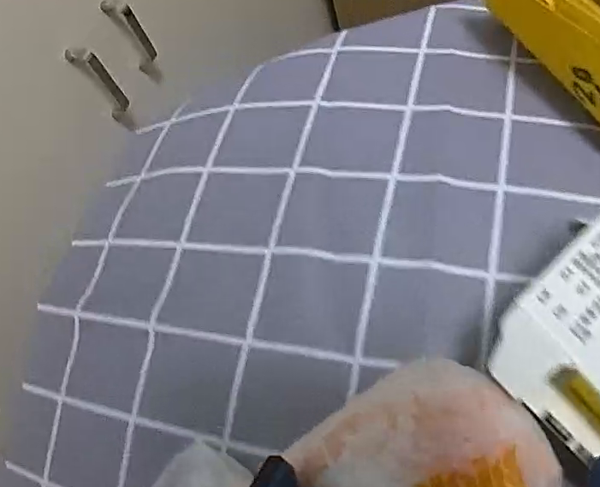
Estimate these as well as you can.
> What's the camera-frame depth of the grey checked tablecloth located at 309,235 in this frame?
18.4 cm, roughly.
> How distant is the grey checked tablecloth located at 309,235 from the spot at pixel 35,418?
Just about 13.3 cm.
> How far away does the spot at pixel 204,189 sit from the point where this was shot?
20.8 cm.
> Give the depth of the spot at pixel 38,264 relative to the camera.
About 45.8 cm from the camera.
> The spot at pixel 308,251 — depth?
Looks like 18.1 cm.
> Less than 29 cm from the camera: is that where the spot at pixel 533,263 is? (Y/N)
Y
